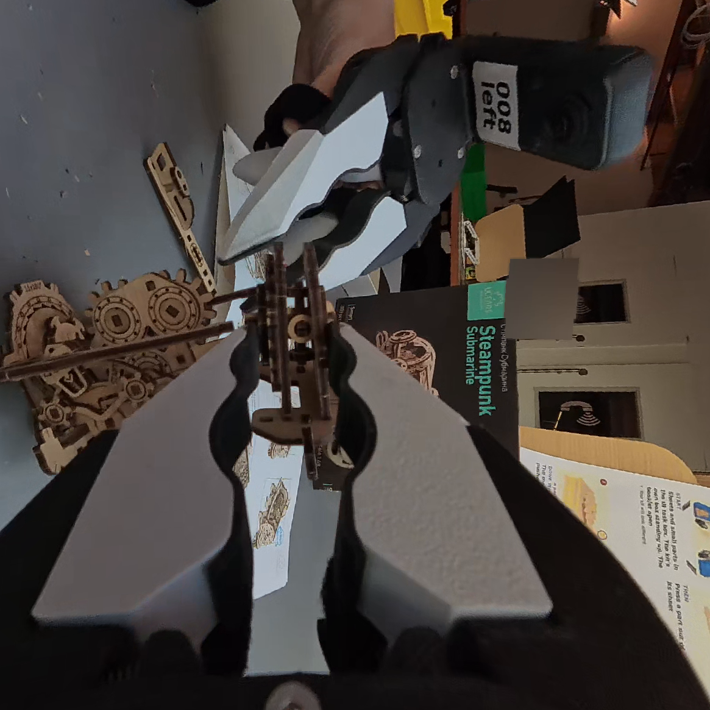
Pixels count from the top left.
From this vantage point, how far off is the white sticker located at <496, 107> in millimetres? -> 254 mm.
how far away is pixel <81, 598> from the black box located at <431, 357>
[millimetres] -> 402 mm.
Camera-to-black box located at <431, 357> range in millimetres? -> 449 mm.
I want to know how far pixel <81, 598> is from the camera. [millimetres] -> 60 mm.
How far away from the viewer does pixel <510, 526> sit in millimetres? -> 77 mm.
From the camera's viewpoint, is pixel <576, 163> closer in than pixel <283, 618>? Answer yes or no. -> Yes.
